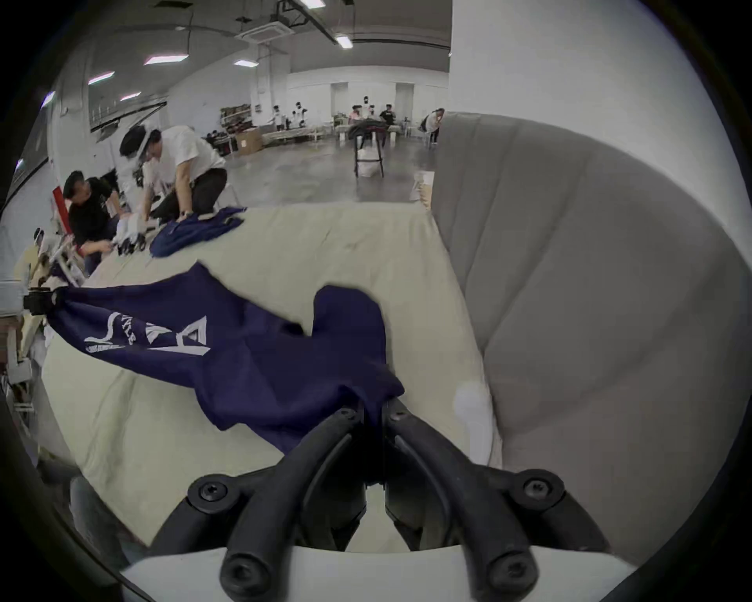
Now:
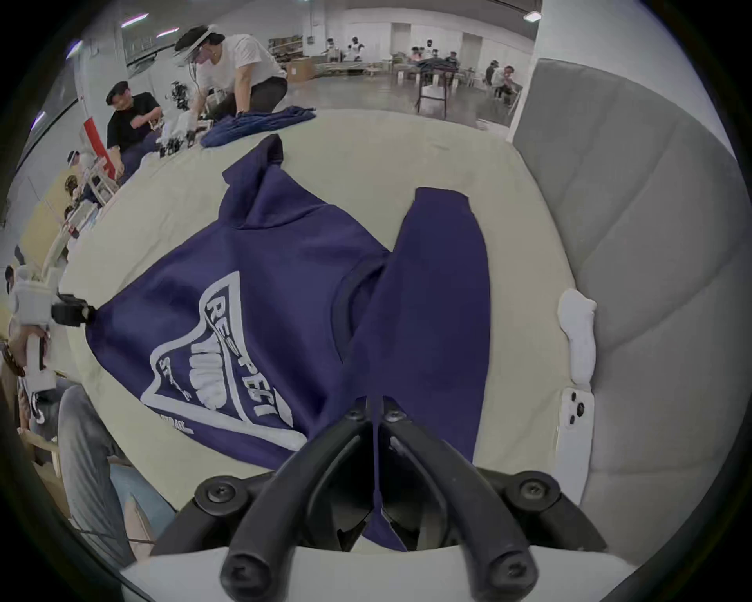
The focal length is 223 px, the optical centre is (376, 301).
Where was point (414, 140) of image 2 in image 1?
[328, 241]
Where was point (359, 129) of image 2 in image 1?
[281, 235]
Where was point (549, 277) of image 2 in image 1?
[448, 367]
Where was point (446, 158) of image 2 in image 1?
[355, 258]
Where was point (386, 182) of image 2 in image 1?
[295, 303]
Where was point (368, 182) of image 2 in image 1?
[280, 306]
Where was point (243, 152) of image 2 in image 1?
[186, 268]
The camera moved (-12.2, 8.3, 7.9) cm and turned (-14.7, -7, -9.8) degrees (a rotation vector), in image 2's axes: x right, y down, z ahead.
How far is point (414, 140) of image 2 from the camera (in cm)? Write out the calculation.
Match in image 1: (328, 241)
Lens distortion: too large to triangulate
Depth by eye ≈ 48.5 cm
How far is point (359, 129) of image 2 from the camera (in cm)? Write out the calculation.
Match in image 1: (281, 235)
Lens distortion: too large to triangulate
Depth by eye ≈ 51.9 cm
